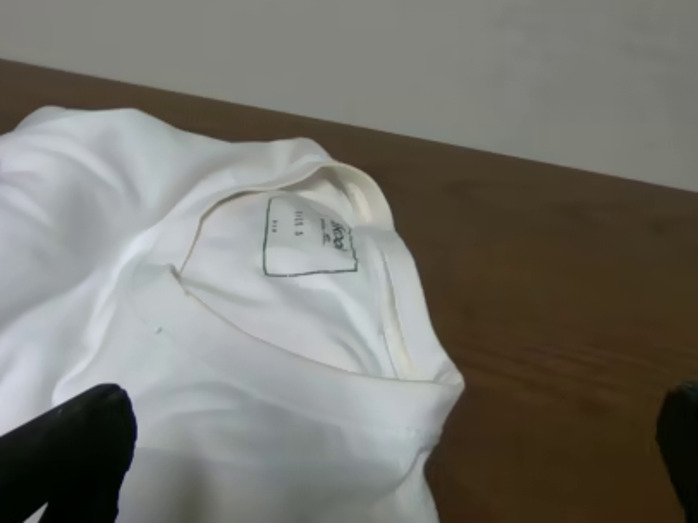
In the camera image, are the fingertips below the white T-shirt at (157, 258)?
Yes.
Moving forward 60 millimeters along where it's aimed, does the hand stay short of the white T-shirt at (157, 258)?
yes
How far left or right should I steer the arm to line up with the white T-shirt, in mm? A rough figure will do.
Estimate: 101 millimeters to the left.
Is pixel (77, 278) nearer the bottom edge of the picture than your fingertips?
No.
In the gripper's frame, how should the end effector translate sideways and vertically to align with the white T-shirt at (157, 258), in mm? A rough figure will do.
It's 101 millimeters to the left and 48 millimeters down.
